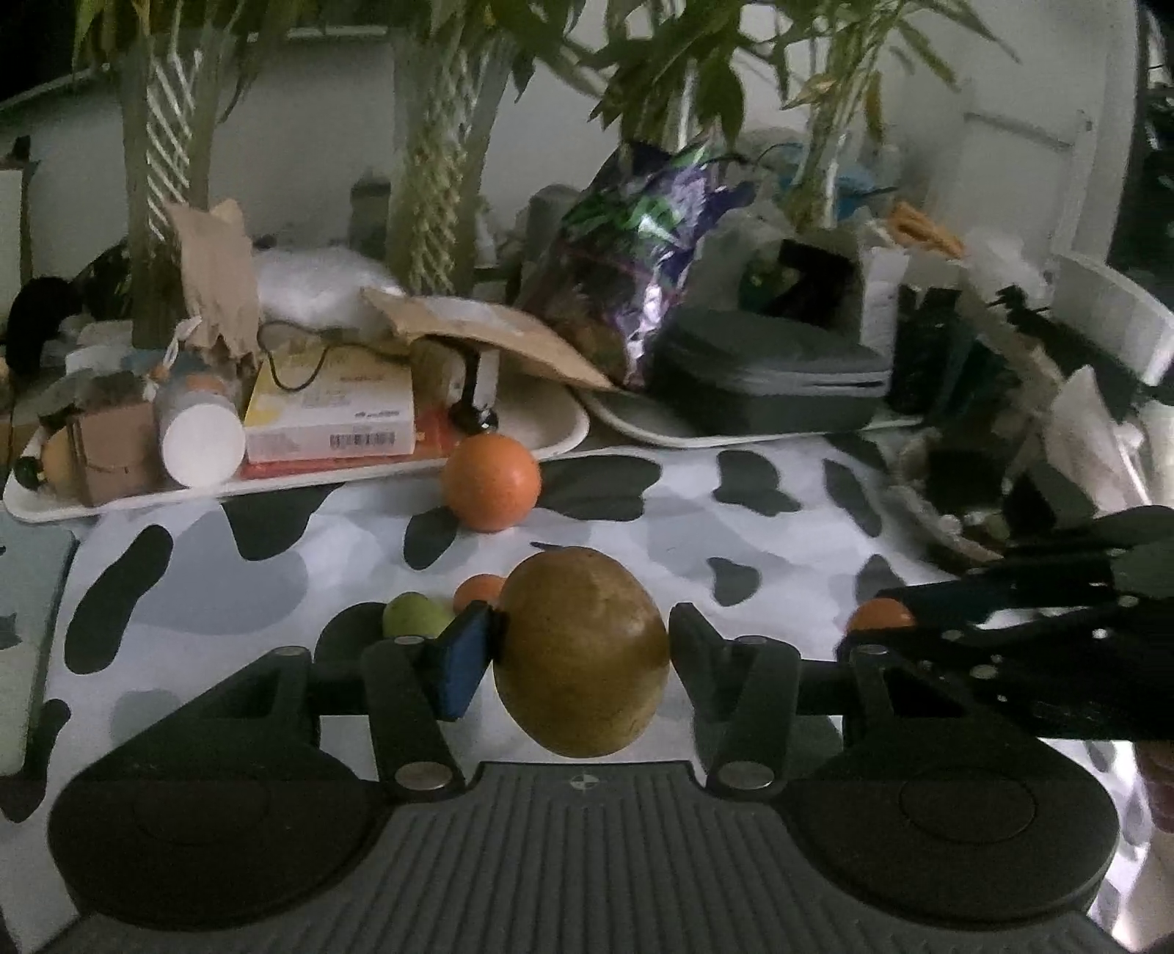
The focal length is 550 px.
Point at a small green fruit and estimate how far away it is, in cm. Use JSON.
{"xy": [409, 614], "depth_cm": 21.0}
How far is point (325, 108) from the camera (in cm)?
64.5
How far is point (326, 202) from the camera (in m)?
0.72
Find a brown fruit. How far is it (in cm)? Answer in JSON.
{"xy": [580, 667], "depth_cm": 12.8}
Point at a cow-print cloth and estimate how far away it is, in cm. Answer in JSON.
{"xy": [784, 534], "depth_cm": 32.3}
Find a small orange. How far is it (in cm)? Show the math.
Location: (491, 481)
Edge pixels: (456, 447), (525, 516)
Apparent span = √((525 − 456)² + (516 − 447)²) = 98 px
True span ≈ 5.0 cm
Depth = focal length × true span / apparent span = 550 × 5.0 / 98 = 28.1 cm
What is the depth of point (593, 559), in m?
0.15
